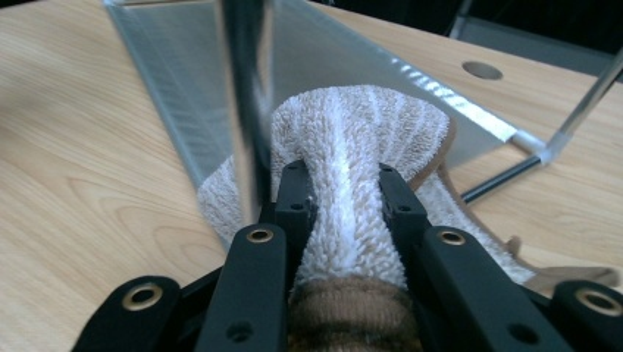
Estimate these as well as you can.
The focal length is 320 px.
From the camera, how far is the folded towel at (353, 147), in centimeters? 10.6 cm
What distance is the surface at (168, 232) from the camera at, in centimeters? 18.5 cm
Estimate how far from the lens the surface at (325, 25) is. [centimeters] 45.6 cm
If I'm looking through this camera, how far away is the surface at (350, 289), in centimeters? 7.1 cm
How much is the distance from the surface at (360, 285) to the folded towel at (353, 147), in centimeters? 4.9 cm
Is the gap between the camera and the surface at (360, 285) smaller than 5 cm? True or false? False
